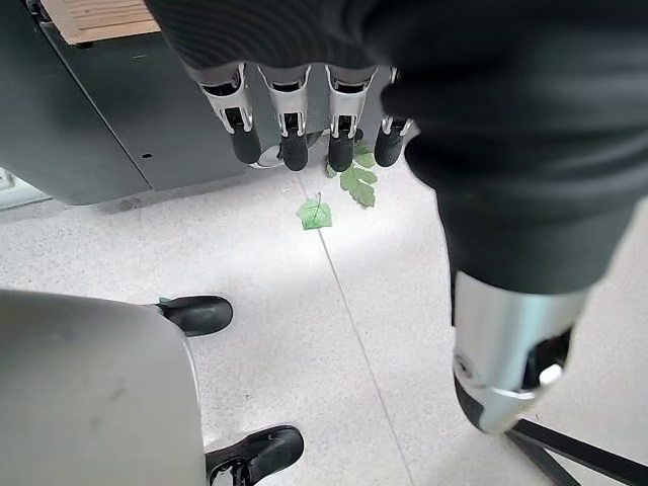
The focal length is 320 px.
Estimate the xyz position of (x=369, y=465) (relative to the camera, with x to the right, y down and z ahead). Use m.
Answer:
(0.072, 0.389, 0.607)

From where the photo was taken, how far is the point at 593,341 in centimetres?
80.8

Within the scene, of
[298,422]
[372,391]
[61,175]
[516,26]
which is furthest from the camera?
[372,391]

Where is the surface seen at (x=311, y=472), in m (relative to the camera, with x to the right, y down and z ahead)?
(-0.036, 0.382, 0.577)

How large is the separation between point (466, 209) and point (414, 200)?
30.74 inches

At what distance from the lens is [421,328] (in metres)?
0.711

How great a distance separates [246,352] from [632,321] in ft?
3.357

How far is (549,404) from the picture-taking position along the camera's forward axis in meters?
0.714

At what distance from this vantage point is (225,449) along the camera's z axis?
0.512 meters

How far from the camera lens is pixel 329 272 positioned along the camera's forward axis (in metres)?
0.680

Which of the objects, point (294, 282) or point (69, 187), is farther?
point (294, 282)

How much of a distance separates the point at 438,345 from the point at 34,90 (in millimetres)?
743

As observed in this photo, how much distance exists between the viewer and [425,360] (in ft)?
2.277

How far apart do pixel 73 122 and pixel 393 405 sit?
0.667 meters

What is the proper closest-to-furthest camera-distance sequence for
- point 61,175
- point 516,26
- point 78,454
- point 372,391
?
point 516,26 → point 78,454 → point 61,175 → point 372,391

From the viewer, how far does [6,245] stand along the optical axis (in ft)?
1.719

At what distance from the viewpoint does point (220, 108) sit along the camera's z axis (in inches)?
5.25

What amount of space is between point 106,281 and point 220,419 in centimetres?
31.1

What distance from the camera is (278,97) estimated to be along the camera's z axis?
141 mm

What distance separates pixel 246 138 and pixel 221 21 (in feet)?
0.302

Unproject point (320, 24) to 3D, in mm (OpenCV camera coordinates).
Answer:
(-2, -47, 62)

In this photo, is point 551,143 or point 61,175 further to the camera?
point 61,175
